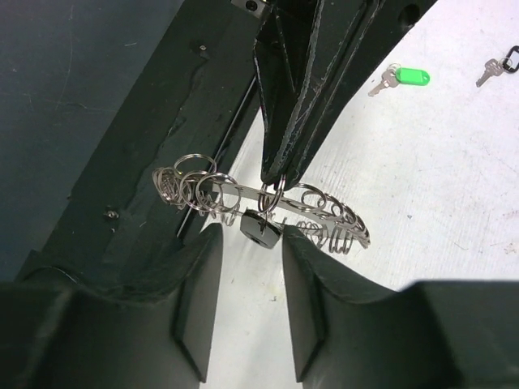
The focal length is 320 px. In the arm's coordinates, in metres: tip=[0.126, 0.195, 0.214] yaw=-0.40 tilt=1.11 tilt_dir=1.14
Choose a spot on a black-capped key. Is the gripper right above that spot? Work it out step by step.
Black-capped key: at (269, 230)
Spot straight below the gripper: (242, 255)
Offset right in the image ≈ 0.008 m
Offset up in the image ≈ 0.001 m
Image right, in the arm's axes = (cos(yaw), sin(yaw)) = (cos(-0.40), sin(-0.40)) = (0.921, -0.389)
Image up, in the arm's axes = (-sin(yaw), cos(yaw)) = (0.389, 0.921)
Move = offset right × image right + offset up × image up = 0.008 × (0.921, -0.389) + 0.001 × (0.389, 0.921) = (0.008, -0.002) m
Target = tip + move = (0.126, 0.195) + (0.008, -0.002) = (0.134, 0.193) m
Distance to move = √(0.008² + (-0.002)²) = 0.008 m
Lined up (within 0.02 m)? 0.008 < 0.02, so yes
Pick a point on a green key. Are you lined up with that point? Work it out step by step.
Green key: at (406, 76)
Spot straight below the gripper: (242, 255)
Offset right in the image ≈ 0.216 m
Offset up in the image ≈ 0.235 m
Image right, in the arm's axes = (cos(yaw), sin(yaw)) = (cos(-0.40), sin(-0.40)) = (0.921, -0.389)
Image up, in the arm's axes = (-sin(yaw), cos(yaw)) = (0.389, 0.921)
Move = offset right × image right + offset up × image up = 0.216 × (0.921, -0.389) + 0.235 × (0.389, 0.921) = (0.290, 0.132) m
Target = tip + move = (0.126, 0.195) + (0.290, 0.132) = (0.416, 0.327) m
Distance to move = √(0.290² + 0.132²) = 0.319 m
Lined up (within 0.02 m)? 0.319 ≥ 0.02, so no
